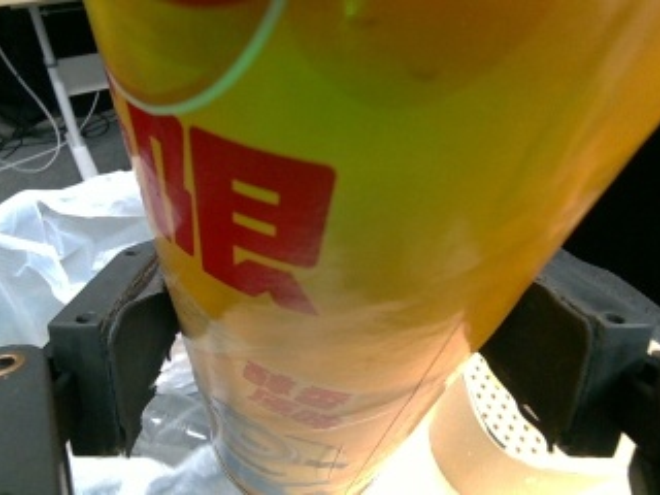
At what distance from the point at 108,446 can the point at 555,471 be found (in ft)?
1.241

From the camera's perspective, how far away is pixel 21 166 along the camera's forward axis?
5.837ft

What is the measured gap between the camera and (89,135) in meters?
2.002

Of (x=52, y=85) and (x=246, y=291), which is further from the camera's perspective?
(x=52, y=85)

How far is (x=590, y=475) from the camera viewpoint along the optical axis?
13.78 inches

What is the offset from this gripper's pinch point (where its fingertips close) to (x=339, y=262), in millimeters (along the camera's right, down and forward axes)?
(2, -6, -63)

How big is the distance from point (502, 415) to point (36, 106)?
7.301ft

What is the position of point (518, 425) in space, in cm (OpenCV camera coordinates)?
(15.7, 14.9, 38.8)

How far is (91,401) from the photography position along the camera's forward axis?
0.067m

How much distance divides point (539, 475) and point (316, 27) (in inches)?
16.32

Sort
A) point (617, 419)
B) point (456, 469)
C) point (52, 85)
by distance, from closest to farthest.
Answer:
point (617, 419) < point (456, 469) < point (52, 85)

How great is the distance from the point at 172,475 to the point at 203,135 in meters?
0.173

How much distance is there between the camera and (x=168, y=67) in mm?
40

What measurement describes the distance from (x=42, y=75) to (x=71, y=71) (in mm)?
169

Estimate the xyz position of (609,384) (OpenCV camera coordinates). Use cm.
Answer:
(4.5, 2.2, 7.6)

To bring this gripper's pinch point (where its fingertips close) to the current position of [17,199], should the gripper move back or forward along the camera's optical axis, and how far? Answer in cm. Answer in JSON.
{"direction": "forward", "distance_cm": 15.7}

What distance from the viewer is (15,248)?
0.862 feet

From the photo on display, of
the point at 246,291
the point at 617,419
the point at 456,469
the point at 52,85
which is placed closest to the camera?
the point at 246,291

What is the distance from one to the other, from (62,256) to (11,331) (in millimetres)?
57

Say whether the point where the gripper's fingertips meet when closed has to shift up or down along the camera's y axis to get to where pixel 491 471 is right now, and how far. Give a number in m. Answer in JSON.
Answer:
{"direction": "down", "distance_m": 0.178}

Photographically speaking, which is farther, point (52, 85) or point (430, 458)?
point (52, 85)

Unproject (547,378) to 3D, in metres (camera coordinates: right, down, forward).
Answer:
(0.039, 0.023, 0.084)

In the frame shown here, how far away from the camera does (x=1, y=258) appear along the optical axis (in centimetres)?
25.7

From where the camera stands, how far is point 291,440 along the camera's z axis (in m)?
0.083

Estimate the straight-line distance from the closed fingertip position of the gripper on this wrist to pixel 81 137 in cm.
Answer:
212.7

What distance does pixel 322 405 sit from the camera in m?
0.074

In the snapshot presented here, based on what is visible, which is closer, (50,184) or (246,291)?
(246,291)
